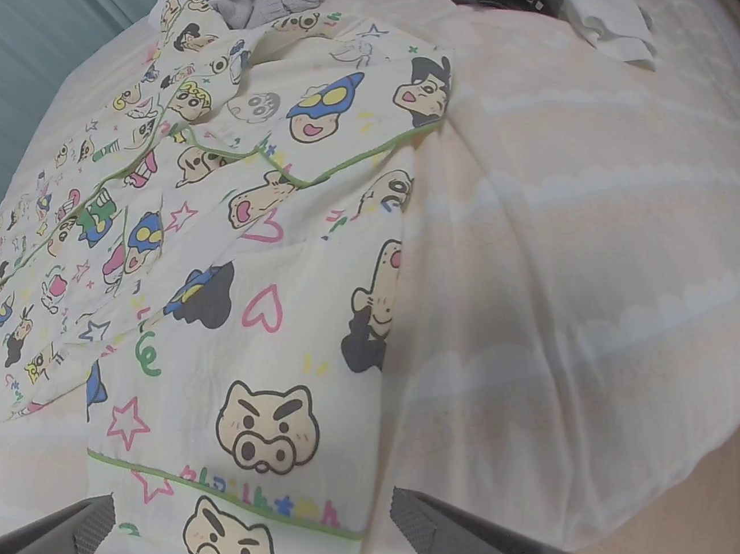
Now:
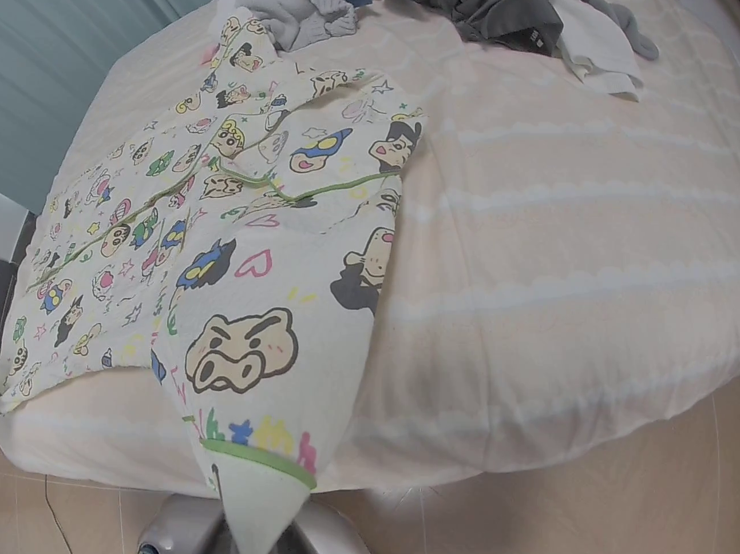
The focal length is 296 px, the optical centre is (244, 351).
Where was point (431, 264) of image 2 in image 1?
[485, 294]
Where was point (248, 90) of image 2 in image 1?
[196, 67]
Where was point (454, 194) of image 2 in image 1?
[496, 181]
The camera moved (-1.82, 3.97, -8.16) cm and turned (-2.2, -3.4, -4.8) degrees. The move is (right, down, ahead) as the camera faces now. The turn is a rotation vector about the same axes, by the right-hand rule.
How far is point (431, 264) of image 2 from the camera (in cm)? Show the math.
Same point in image 1: (485, 294)
Lens distortion: too large to triangulate
Depth by eye ≈ 17.7 cm
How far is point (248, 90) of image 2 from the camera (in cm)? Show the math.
Same point in image 1: (196, 67)
Lens distortion: too large to triangulate
Depth by eye ≈ 30.5 cm
